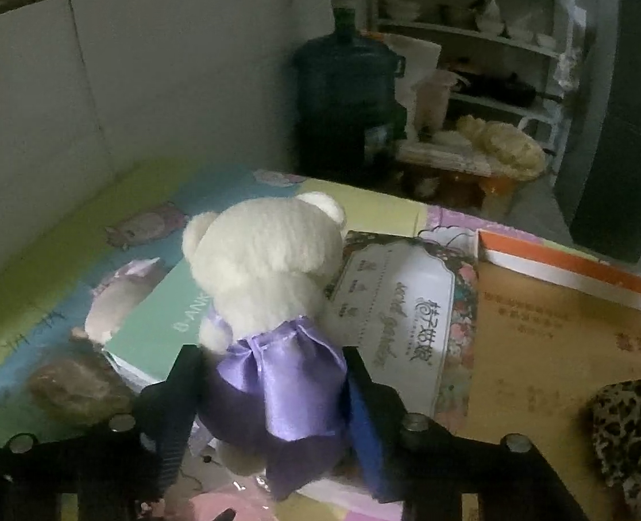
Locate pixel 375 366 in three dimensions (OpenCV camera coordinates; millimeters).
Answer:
(22, 41, 133)

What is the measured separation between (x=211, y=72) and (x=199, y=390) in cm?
59.3

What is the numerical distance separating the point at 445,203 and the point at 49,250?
870 millimetres

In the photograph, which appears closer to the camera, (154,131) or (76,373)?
(76,373)

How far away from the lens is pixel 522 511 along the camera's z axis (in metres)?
0.048

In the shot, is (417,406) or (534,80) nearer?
(417,406)

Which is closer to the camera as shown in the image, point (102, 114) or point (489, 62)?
point (102, 114)

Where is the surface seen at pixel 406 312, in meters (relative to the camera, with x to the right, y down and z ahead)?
(0.039, 0.023, 0.154)

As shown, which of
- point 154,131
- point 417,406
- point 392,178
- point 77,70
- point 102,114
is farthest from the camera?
point 392,178

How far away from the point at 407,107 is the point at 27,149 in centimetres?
112.7

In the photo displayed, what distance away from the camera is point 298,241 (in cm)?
11.7

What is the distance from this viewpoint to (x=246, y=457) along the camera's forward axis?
90mm

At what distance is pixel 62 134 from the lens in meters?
0.305

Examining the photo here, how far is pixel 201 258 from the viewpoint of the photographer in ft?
0.388

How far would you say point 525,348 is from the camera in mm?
202

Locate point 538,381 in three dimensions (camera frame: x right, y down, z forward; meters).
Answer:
(0.140, 0.074, 0.183)

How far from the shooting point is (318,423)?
0.283 ft

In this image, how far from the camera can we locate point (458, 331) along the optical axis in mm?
152

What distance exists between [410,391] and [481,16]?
1837 mm

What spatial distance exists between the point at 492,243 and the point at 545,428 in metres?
0.142

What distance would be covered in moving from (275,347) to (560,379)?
20.0cm

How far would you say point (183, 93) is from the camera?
48.6 centimetres

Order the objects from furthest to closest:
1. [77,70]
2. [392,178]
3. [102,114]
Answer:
[392,178] → [102,114] → [77,70]
